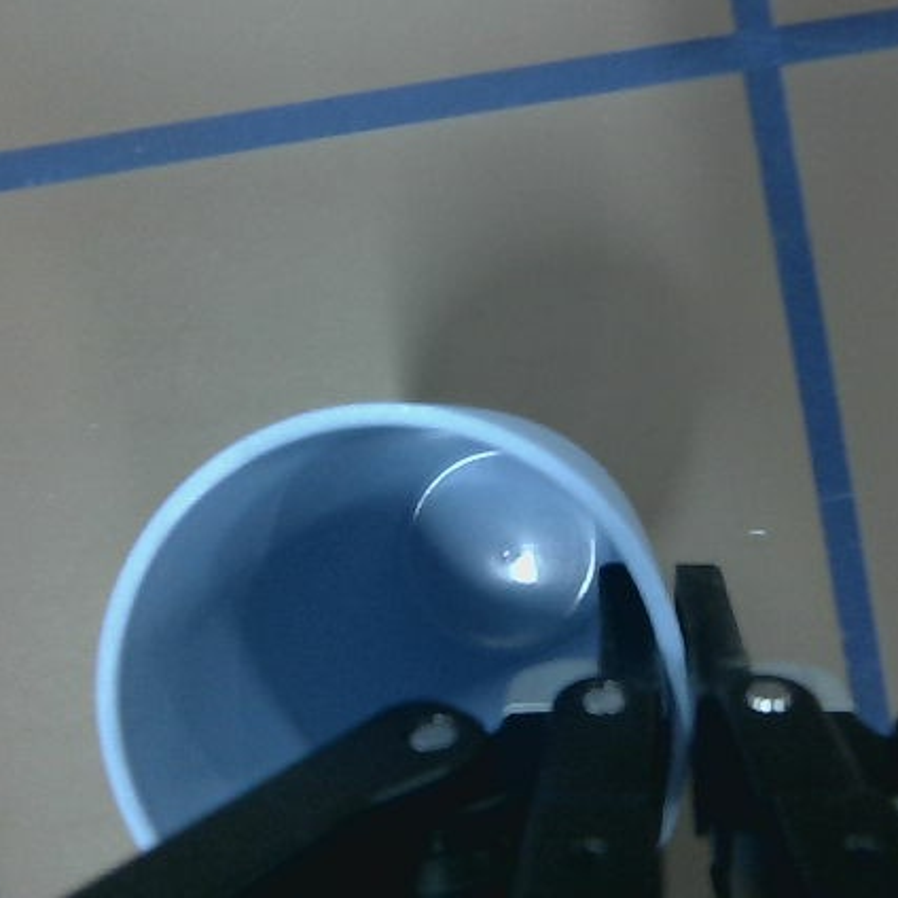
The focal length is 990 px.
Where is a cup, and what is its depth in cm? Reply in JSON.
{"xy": [358, 560], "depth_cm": 20.8}
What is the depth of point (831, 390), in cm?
25.6
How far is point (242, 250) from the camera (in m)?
0.25
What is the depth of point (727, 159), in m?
0.25
